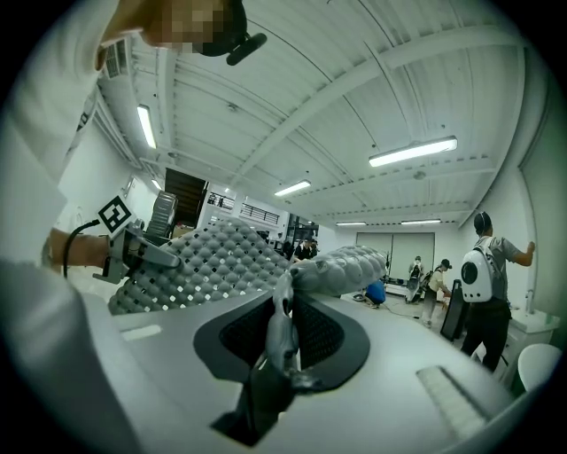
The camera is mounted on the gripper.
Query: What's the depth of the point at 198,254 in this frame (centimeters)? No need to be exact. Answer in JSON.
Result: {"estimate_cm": 28}
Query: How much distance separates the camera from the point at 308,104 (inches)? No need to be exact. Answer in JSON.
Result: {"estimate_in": 47}
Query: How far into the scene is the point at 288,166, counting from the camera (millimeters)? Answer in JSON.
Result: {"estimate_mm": 2643}
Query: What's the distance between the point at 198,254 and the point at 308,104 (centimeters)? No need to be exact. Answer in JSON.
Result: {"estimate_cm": 176}
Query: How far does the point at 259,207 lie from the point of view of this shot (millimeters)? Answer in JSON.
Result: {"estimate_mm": 5869}
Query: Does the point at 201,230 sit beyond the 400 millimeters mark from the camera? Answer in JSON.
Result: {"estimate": false}
